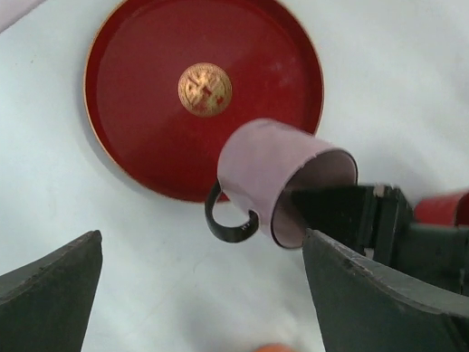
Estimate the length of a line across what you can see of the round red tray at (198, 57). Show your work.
Physical span ≈ 30.1 cm
Edges: (98, 140), (295, 19)
Span in the image = √((295 − 98)² + (140 − 19)²) = 231 px
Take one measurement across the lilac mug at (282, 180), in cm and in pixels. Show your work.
Physical span ≈ 8.7 cm
Edges: (261, 228), (304, 132)
Span in the image = √((304 − 261)² + (228 − 132)²) = 105 px
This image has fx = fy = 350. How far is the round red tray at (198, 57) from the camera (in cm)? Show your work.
Distance from the camera = focal length × physical span / span in the image = 350 × 30.1 / 231 = 45.6 cm
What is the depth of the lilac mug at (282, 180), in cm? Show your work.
Distance from the camera = focal length × physical span / span in the image = 350 × 8.7 / 105 = 29.0 cm
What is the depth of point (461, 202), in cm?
41.0
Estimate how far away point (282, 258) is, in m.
0.45
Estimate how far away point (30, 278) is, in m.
0.09
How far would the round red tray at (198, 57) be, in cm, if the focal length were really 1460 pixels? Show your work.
Distance from the camera = focal length × physical span / span in the image = 1460 × 30.1 / 231 = 190.2 cm
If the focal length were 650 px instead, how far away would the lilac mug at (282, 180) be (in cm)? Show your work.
Distance from the camera = focal length × physical span / span in the image = 650 × 8.7 / 105 = 53.9 cm
